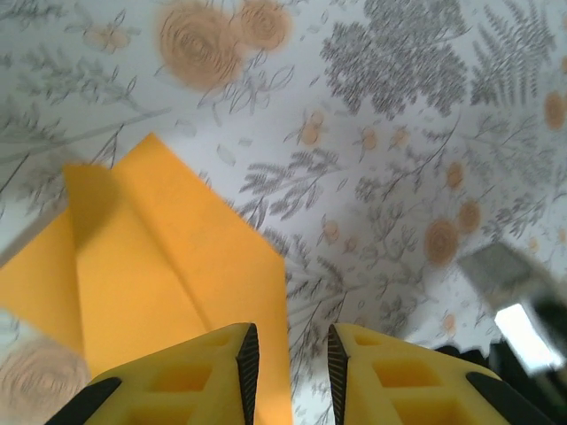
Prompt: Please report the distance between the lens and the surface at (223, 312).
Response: 187 mm

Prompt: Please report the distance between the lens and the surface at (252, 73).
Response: 193 mm

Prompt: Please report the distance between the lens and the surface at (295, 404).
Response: 209 mm

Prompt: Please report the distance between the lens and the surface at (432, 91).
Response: 264 mm

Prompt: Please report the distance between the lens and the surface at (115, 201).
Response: 160 mm

